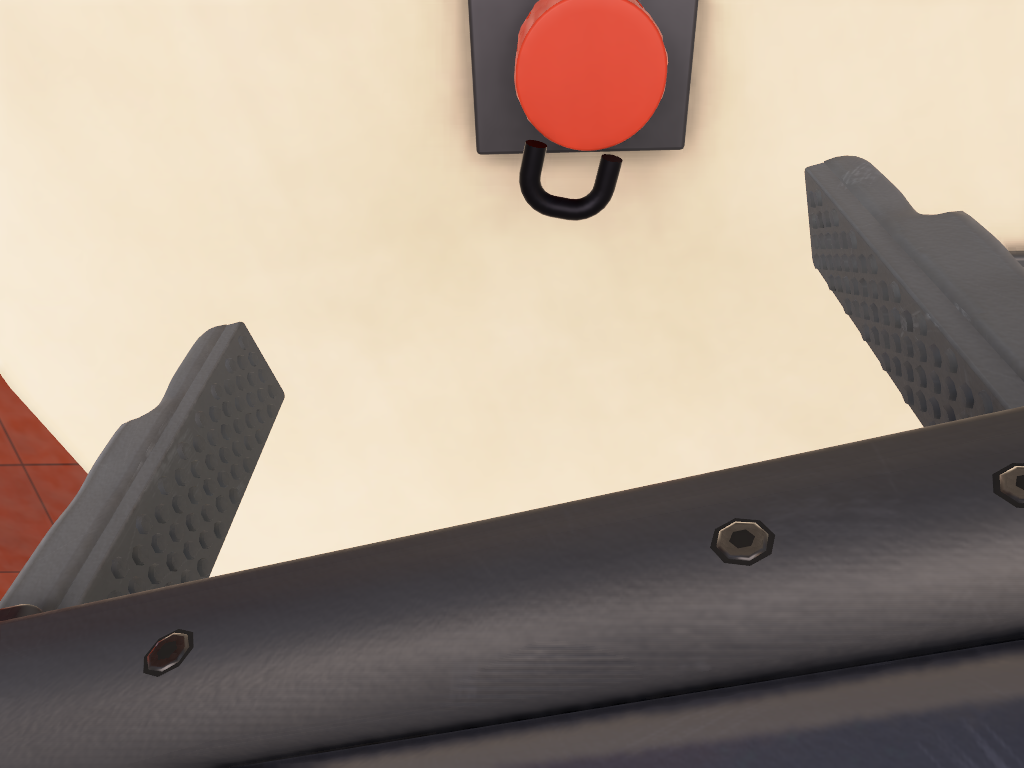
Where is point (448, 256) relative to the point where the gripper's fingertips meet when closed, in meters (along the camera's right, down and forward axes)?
(-0.033, -0.045, 0.233)

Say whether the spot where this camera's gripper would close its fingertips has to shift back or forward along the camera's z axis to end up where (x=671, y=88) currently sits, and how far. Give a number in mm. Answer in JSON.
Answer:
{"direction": "forward", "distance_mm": 167}

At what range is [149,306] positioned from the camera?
0.407 meters

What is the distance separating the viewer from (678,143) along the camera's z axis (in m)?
0.335

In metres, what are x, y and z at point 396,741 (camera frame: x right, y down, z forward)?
(-0.009, 0.026, 0.058)

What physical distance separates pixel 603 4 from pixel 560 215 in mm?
72

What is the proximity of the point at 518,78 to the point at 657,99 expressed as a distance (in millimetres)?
49

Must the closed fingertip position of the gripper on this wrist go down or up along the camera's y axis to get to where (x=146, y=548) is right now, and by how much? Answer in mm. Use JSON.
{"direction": "down", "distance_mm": 42}

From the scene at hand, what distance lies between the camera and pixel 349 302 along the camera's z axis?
0.403 meters

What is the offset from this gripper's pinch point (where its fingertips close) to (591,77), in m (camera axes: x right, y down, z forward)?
(0.026, -0.087, 0.114)

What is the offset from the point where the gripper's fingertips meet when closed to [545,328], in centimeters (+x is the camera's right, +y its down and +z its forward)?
(1.6, -1.1, 25.5)

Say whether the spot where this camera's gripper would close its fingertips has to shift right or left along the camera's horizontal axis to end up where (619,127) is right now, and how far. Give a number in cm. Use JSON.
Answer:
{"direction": "right", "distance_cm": 3.7}

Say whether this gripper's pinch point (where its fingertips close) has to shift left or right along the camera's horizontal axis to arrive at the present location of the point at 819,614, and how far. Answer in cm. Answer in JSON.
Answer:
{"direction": "right", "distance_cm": 2.0}

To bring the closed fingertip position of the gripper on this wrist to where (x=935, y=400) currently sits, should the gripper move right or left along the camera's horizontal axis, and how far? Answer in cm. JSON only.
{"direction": "right", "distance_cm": 5.3}

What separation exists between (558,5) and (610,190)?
0.065 metres

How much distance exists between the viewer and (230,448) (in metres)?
0.144

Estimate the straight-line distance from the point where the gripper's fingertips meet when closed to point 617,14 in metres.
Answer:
0.149

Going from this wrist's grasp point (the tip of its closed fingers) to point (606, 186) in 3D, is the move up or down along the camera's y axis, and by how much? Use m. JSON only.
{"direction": "up", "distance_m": 0.054}

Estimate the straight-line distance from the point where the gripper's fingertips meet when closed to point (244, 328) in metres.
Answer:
0.056

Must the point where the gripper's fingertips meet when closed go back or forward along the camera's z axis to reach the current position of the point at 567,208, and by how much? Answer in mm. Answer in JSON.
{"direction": "forward", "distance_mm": 137}
